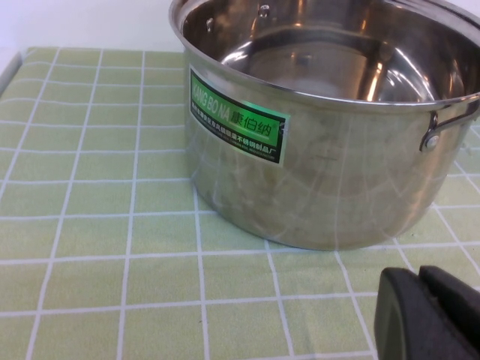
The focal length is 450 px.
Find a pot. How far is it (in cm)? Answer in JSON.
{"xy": [332, 109], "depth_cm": 25.0}
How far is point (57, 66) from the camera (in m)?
0.537
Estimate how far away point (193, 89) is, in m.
0.312
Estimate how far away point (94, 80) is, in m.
0.518
